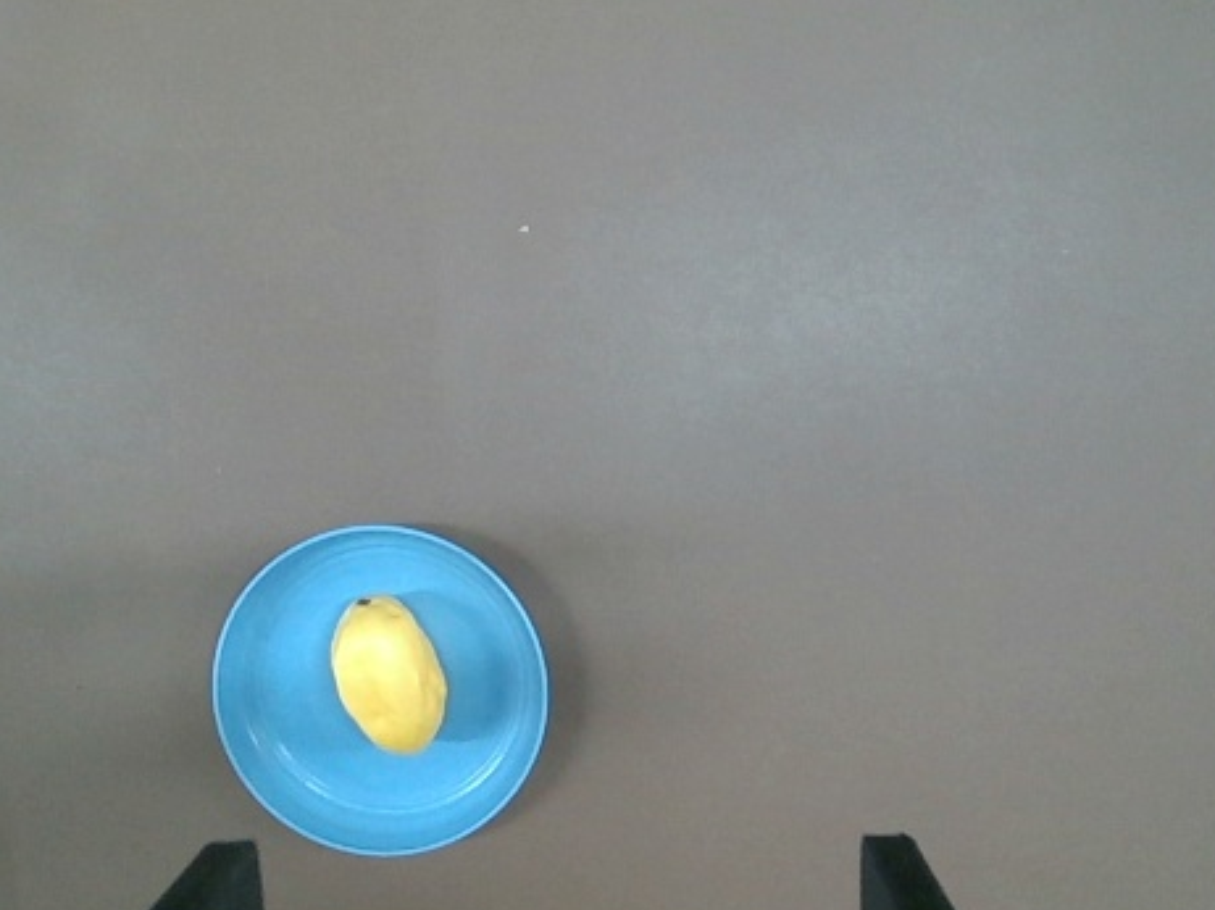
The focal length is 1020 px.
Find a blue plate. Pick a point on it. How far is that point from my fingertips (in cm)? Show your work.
Where the fingertips would meet: at (562, 856), depth ≈ 16.4 cm
Blue plate: at (364, 798), depth ≈ 61.0 cm
Ahead = object depth - fingertip depth = 61.0 - 16.4 = 44.6 cm
Right of the fingertips ≈ -14.9 cm
Down from the fingertips ≈ 12.8 cm
Straight-line distance = √(ahead² + right² + down²) = √(44.6² + (-14.9)² + 12.8²) = 48.7 cm
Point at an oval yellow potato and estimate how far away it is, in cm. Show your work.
Location: (393, 685)
Opposite edges: (357, 600), (418, 751)
Apparent span = √((418 - 357)² + (751 - 600)²) = 163 px
Real span ≈ 9.0 cm
Distance = focal length · real span / apparent span = 1020 · 9.0 / 163 = 56.3 cm
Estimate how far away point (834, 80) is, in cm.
57.9
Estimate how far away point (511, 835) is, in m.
0.618
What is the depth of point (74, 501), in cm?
60.9
